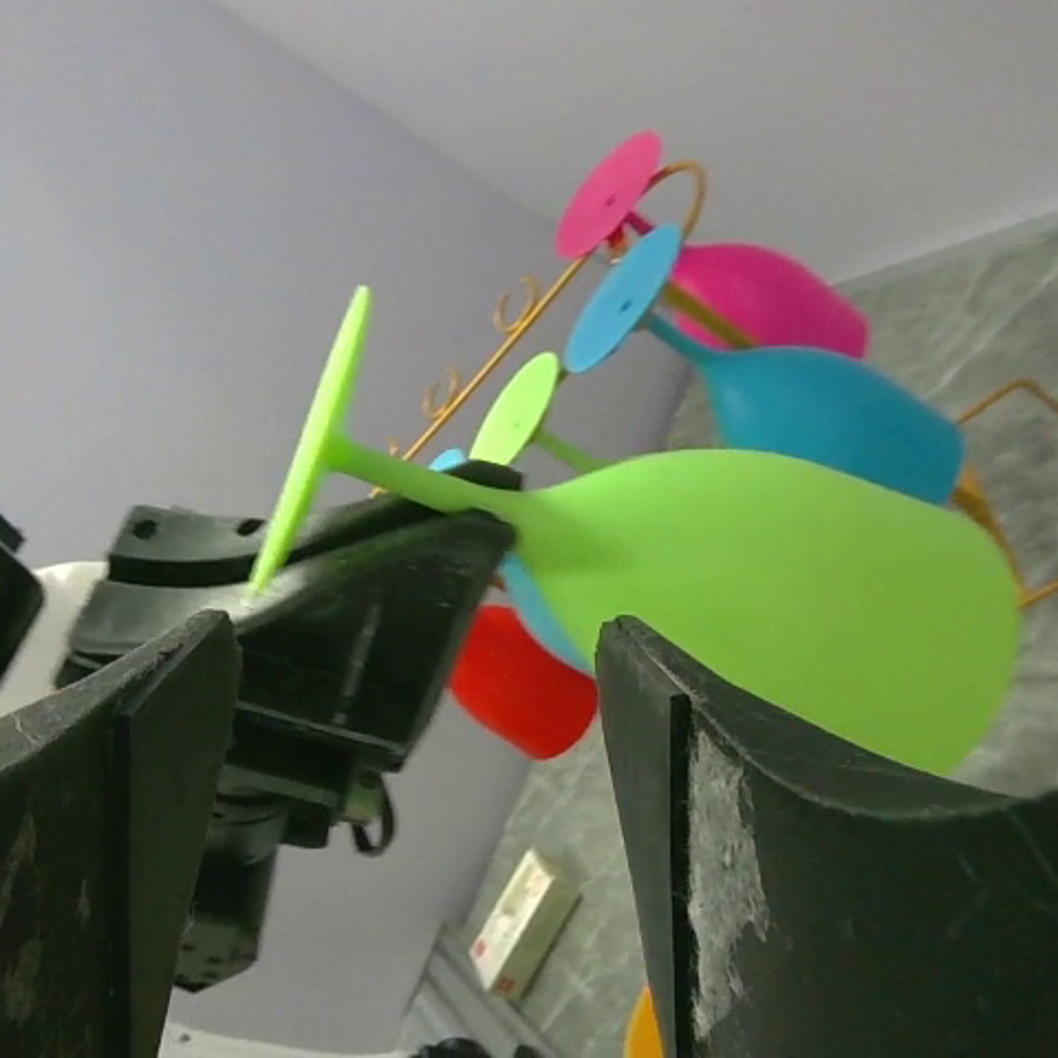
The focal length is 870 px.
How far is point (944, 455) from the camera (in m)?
0.38
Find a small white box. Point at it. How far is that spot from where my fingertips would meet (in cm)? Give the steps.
Where the fingertips would meet: at (432, 620), depth ~ 14.9 cm
Small white box: at (525, 924), depth ~ 72.7 cm
Ahead = object depth - fingertip depth = 72.7 - 14.9 = 57.8 cm
Right of the fingertips ~ 6.6 cm
Down from the fingertips ~ 32.2 cm
Total distance = sqrt(ahead**2 + right**2 + down**2) = sqrt(57.8**2 + 6.6**2 + 32.2**2) = 66.5 cm
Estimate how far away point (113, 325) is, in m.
0.78
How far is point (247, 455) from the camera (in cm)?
82.1
